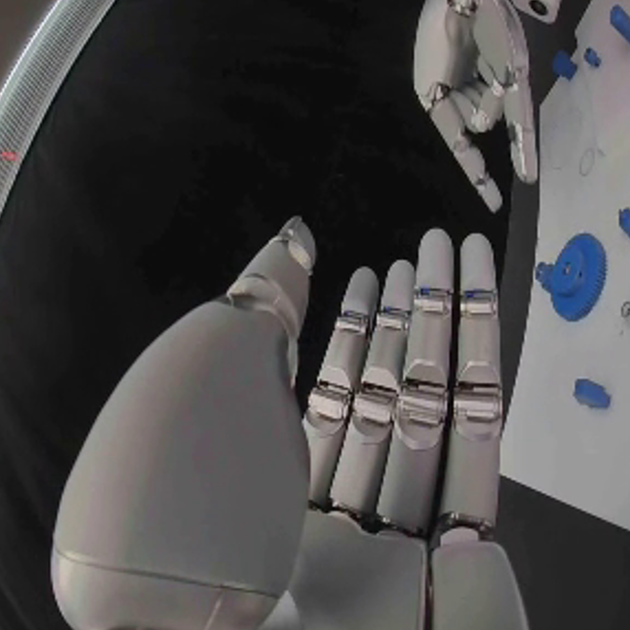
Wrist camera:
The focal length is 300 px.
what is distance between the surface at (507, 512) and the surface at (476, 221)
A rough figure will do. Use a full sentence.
Going straight from the surface at (507, 512) to the surface at (476, 221) covers 0.55 m.

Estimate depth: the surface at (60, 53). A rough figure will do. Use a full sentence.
The depth of the surface at (60, 53) is 0.75 m.

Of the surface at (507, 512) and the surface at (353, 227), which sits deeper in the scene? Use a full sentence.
Of the surface at (507, 512) and the surface at (353, 227), the more remote from the camera is the surface at (353, 227).

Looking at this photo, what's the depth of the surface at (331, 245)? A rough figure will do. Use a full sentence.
Measured from the camera, the surface at (331, 245) is 0.61 m away.

